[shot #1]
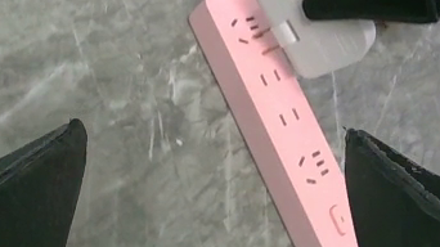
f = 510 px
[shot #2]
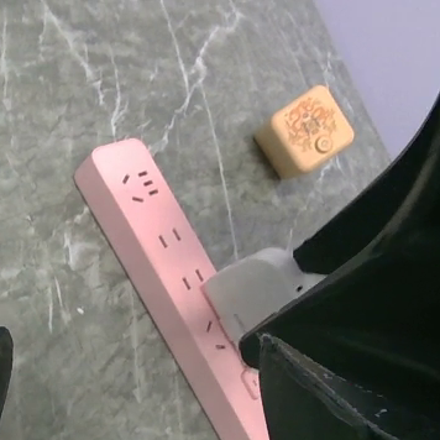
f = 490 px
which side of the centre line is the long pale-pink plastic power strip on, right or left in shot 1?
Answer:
right
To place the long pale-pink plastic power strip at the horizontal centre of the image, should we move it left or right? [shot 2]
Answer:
right
